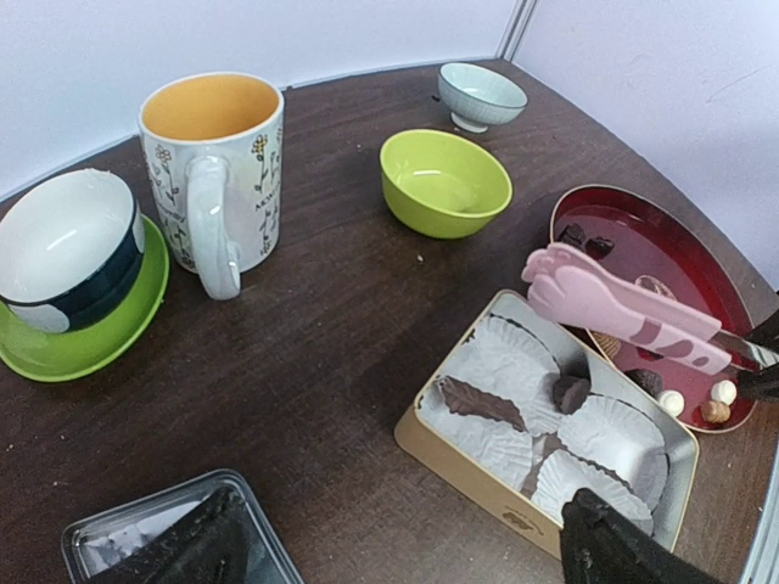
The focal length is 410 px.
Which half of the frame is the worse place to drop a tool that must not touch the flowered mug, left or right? left
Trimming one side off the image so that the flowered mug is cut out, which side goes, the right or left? left
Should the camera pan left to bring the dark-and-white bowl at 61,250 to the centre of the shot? yes
